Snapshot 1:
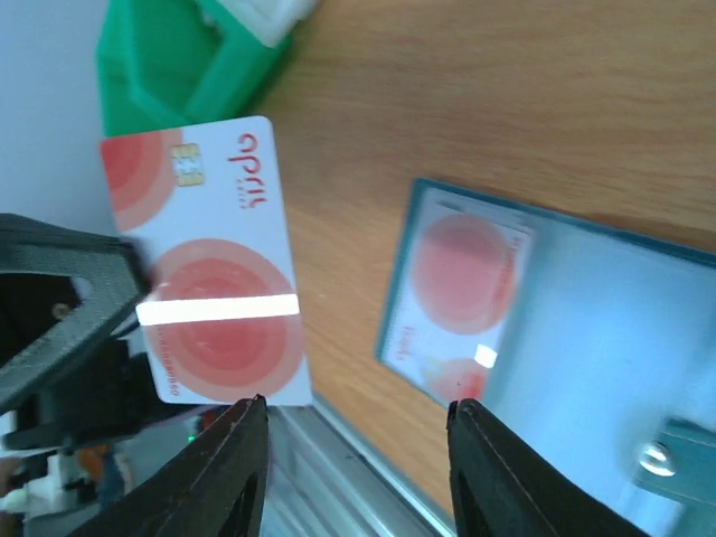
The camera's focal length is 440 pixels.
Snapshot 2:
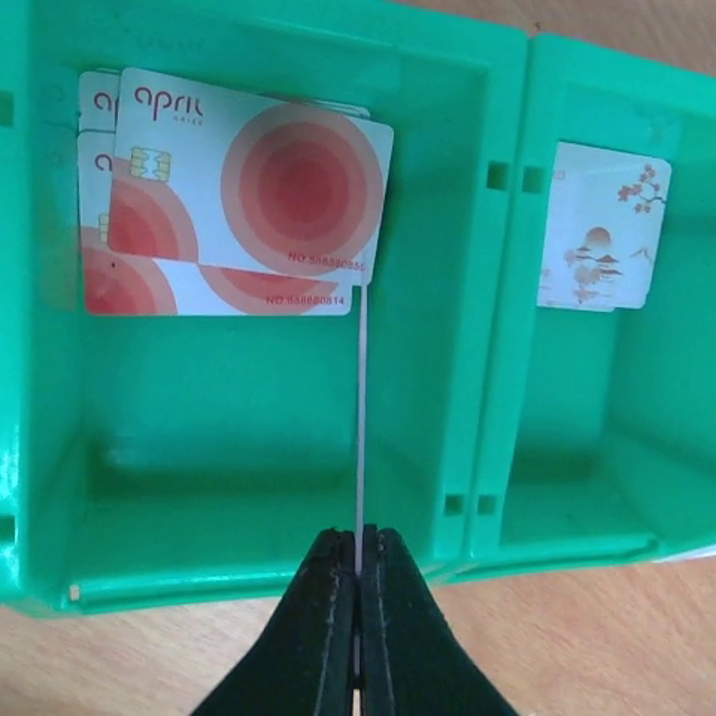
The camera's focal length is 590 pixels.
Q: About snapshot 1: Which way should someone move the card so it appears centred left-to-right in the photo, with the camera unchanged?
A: right
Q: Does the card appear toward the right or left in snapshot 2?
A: left
